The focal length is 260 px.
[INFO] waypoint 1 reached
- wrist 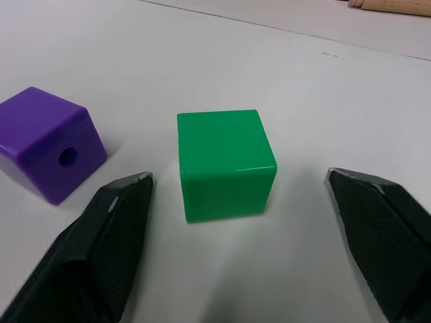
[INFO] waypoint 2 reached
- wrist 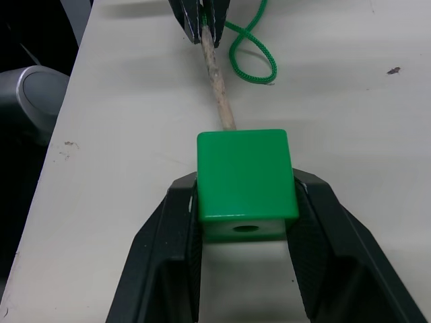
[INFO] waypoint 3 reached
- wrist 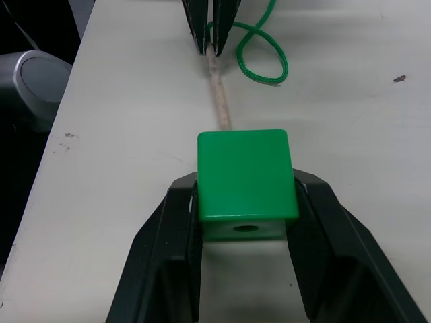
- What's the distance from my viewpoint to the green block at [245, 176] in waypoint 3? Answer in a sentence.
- Measured from the camera, the green block at [245, 176] in waypoint 3 is 7.7 cm away.
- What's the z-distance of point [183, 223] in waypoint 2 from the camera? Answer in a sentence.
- From the lens, point [183, 223] in waypoint 2 is about 6.5 cm away.
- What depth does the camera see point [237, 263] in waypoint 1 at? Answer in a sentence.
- Relative to the camera, point [237, 263] in waypoint 1 sits at a depth of 8.7 cm.
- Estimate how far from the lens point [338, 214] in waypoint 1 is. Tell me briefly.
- The scene depth at point [338, 214] in waypoint 1 is 9.9 cm.
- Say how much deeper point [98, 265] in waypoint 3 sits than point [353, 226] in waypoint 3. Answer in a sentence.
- The depth offset of point [98, 265] in waypoint 3 relative to point [353, 226] in waypoint 3 is 2.9 cm.
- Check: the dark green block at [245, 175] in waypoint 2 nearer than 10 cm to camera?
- yep
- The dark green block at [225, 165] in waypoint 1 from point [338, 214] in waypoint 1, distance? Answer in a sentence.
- The Euclidean distance from the dark green block at [225, 165] in waypoint 1 to point [338, 214] in waypoint 1 measures 5.2 cm.
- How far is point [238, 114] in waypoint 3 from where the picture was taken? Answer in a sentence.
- Along the camera's viewing axis, point [238, 114] in waypoint 3 is 12.3 cm out.
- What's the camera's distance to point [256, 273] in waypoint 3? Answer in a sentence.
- Point [256, 273] in waypoint 3 appears at a camera distance of 8.8 cm.
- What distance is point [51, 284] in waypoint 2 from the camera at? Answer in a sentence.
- The z-distance from the camera to point [51, 284] in waypoint 2 is 8.9 cm.
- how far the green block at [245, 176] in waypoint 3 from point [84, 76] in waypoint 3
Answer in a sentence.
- distance from the green block at [245, 176] in waypoint 3 to point [84, 76] in waypoint 3 is roughly 11.1 cm
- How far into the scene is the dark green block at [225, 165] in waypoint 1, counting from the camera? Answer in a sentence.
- The range from the camera to the dark green block at [225, 165] in waypoint 1 is 8.0 cm.
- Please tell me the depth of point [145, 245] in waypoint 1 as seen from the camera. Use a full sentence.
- The camera's distance to point [145, 245] in waypoint 1 comes out to 8.9 cm.
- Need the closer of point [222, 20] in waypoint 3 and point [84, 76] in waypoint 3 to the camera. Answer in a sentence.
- Of point [222, 20] in waypoint 3 and point [84, 76] in waypoint 3, the one in front from the camera's view is point [222, 20] in waypoint 3.
